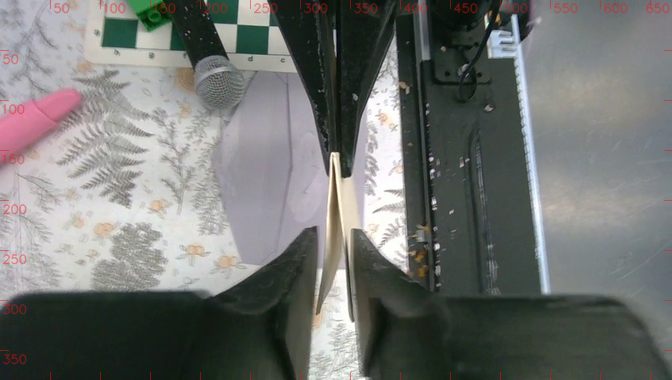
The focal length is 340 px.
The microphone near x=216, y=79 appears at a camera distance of 34cm.
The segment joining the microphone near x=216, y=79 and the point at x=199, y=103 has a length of 6cm.
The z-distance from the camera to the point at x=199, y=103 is 38cm.
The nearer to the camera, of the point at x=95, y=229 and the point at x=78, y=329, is the point at x=78, y=329.
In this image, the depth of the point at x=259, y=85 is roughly 39cm.
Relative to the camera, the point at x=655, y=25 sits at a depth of 45cm.
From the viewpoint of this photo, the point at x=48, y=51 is 37cm away.
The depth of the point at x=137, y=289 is 34cm.
